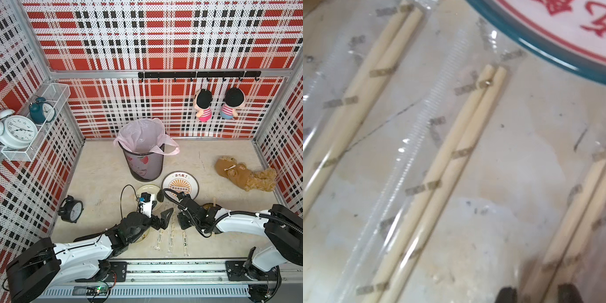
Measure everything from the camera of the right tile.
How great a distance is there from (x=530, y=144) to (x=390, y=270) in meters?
0.068

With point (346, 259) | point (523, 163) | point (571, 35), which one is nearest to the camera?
point (571, 35)

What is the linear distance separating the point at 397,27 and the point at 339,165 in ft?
0.182

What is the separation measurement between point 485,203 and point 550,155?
29 mm

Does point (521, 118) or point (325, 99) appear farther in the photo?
point (325, 99)

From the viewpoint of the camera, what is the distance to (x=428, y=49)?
0.121 metres

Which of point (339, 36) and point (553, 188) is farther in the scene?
point (339, 36)

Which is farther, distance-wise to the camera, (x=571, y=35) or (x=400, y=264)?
(x=400, y=264)

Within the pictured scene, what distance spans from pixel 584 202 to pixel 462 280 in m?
0.051

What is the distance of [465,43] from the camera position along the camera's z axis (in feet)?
0.382

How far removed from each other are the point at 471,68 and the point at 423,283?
77 millimetres

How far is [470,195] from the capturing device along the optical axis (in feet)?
0.368

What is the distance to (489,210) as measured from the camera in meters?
0.109

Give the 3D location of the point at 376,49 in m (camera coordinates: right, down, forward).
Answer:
(-0.029, -0.038, 0.129)

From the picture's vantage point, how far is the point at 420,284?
117mm

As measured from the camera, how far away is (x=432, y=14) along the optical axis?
4.81 inches

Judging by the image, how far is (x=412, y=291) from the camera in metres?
0.118

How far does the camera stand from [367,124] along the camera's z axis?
0.422 feet

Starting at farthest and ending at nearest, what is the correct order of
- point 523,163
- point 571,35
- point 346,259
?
point 346,259 > point 523,163 > point 571,35

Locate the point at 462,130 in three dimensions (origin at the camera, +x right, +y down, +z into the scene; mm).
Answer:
(4, -8, 115)

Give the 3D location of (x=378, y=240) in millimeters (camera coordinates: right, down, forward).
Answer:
(-26, 31, 124)

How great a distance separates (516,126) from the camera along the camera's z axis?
108 millimetres

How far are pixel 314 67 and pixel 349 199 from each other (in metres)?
0.052
